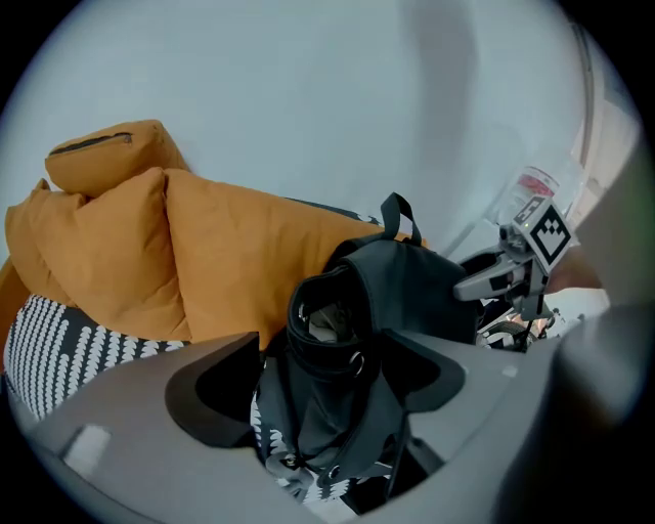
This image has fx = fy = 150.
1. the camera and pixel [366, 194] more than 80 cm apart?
no
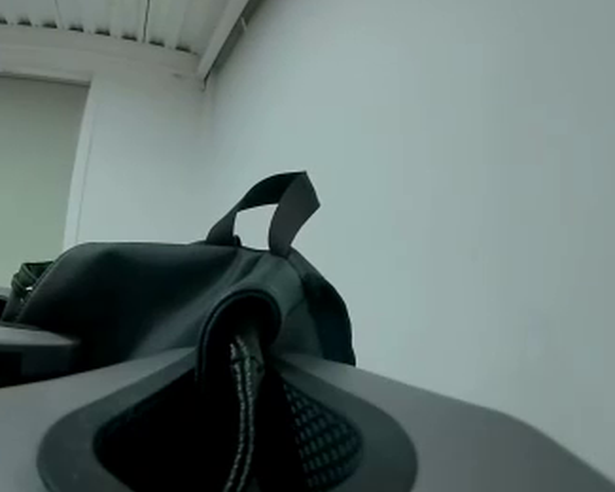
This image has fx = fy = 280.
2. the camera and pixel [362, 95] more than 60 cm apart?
yes
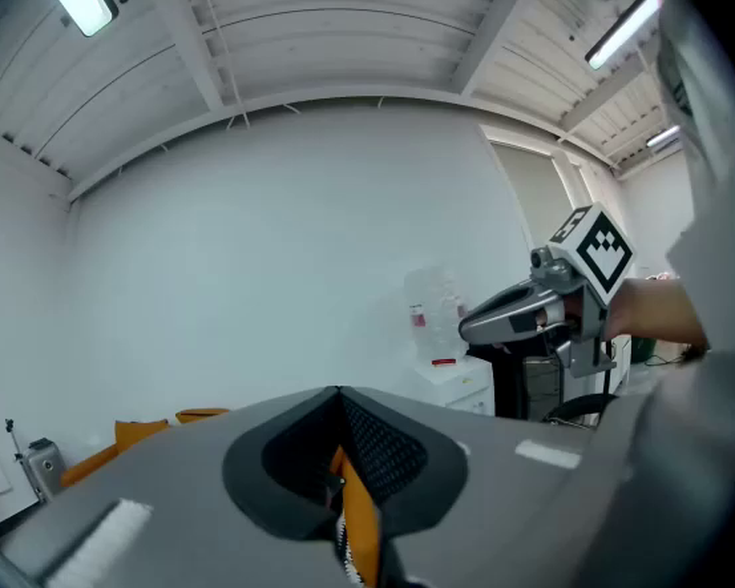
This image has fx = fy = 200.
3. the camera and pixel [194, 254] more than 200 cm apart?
no
